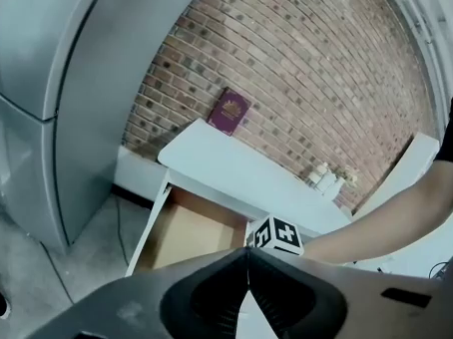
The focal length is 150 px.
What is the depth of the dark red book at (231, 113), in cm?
76.9
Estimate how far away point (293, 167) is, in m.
1.052
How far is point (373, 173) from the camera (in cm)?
124.6
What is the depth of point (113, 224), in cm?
70.7
